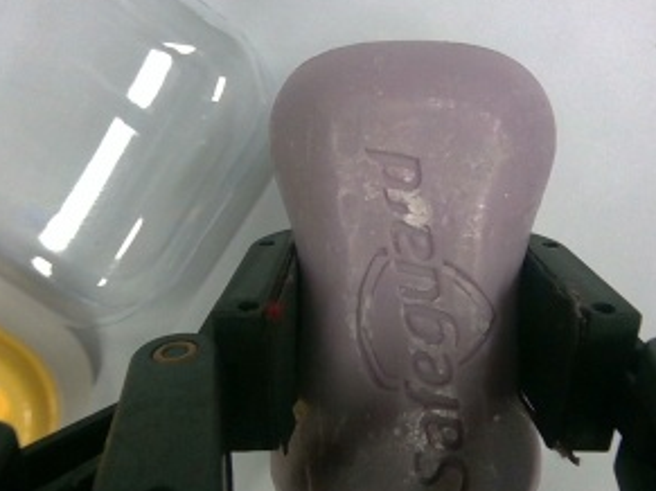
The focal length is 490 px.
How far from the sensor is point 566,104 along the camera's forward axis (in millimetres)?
146

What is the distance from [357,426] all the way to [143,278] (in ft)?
0.348

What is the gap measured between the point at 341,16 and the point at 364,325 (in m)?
0.106

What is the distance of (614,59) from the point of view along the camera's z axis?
0.471 feet

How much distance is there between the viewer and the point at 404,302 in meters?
0.071

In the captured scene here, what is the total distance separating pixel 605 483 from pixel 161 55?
204mm

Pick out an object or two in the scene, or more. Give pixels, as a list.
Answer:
- clear lid (50,129)

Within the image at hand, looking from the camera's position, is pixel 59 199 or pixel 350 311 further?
pixel 59 199

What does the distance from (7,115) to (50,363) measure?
7.6cm

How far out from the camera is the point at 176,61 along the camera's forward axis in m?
0.147

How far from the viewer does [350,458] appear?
2.88 inches

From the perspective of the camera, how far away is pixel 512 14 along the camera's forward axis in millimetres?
142

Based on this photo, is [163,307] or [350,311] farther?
[163,307]

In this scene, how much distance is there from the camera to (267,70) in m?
0.147

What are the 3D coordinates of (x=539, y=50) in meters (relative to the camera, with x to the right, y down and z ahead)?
(0.064, -0.059, 0.144)

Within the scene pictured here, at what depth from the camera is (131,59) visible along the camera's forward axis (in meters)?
0.147

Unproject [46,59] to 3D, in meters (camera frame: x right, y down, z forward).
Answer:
(-0.082, -0.054, 0.148)
